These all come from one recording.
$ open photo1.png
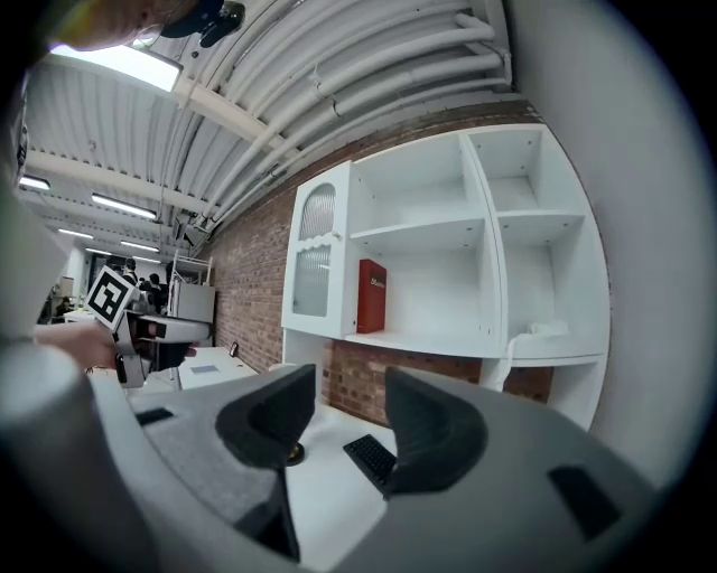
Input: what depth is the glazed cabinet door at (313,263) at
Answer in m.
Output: Looks like 0.599 m.
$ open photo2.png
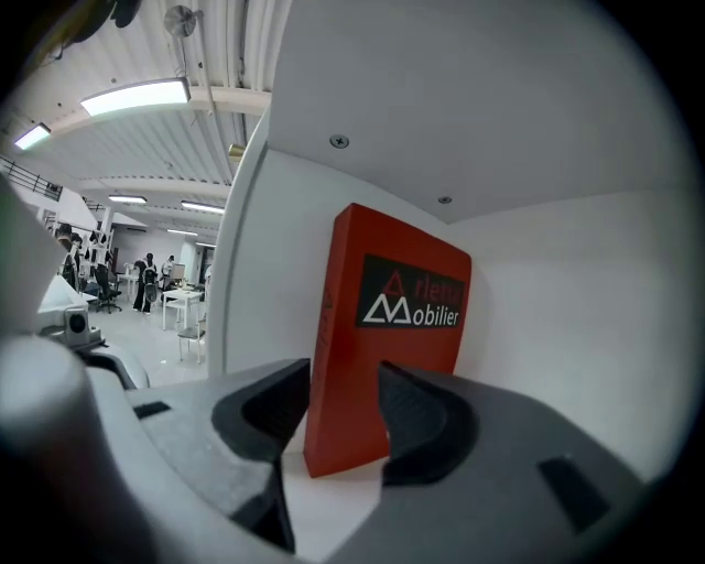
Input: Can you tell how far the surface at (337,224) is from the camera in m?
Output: Around 0.138 m.
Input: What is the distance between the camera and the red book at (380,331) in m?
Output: 0.129 m or so.
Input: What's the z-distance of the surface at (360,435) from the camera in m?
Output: It's about 0.128 m away.
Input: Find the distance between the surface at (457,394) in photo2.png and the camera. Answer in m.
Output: Looks like 0.048 m.
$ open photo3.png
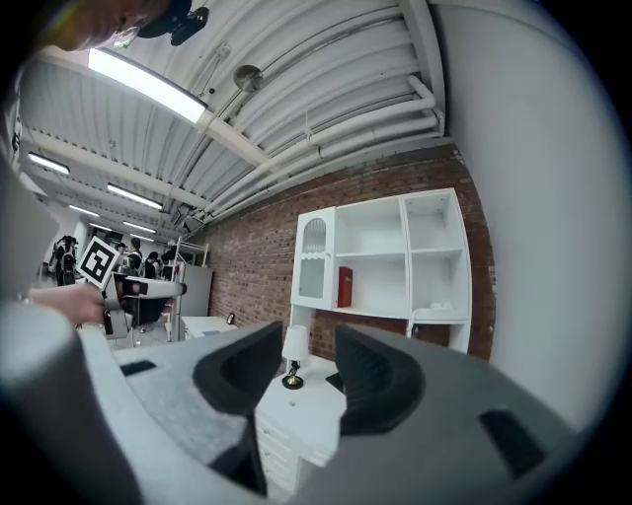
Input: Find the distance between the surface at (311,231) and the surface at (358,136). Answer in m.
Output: Straight line: 0.875 m.
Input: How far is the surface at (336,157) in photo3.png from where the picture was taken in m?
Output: Roughly 1.261 m.
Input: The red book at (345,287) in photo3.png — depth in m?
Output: Estimated at 0.909 m.
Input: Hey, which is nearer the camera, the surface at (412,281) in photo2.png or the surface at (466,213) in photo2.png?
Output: The surface at (412,281) in photo2.png, it seems.
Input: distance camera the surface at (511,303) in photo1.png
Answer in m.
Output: Around 0.442 m.
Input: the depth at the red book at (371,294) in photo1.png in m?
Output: I'd estimate 0.581 m.
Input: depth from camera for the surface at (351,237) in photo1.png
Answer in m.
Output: Looks like 0.532 m.
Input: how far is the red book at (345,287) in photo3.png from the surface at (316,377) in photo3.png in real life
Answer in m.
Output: Estimated: 0.663 m.
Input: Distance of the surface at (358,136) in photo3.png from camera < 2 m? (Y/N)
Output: Y
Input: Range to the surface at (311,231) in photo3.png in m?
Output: Estimated at 1.018 m.
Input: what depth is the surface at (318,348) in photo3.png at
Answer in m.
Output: 1.113 m or so.
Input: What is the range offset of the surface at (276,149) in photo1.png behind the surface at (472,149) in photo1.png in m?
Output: 0.707 m farther.
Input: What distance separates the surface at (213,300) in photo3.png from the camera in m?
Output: It's 2.258 m away.
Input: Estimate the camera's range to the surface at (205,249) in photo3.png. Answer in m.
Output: Around 2.750 m.
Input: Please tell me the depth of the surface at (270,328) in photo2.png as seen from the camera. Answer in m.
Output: Maybe 0.127 m.
